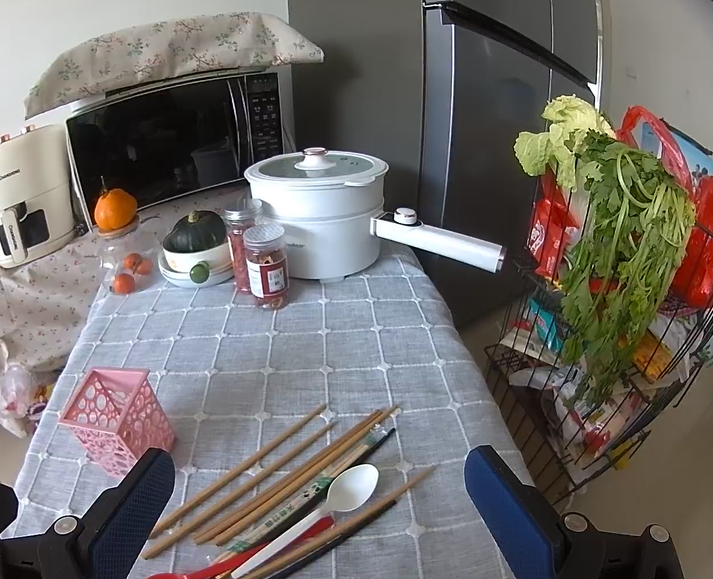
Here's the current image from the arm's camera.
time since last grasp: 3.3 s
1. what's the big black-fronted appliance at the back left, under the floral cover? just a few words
a microwave oven
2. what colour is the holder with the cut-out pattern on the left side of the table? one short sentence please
the holder is pink.
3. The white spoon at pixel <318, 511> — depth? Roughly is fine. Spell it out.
twenty-six centimetres
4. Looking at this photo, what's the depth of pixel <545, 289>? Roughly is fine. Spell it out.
forty-three centimetres
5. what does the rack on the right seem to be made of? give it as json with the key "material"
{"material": "metal wire"}
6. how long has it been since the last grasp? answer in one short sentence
it's been 3.3 seconds since the last grasp.
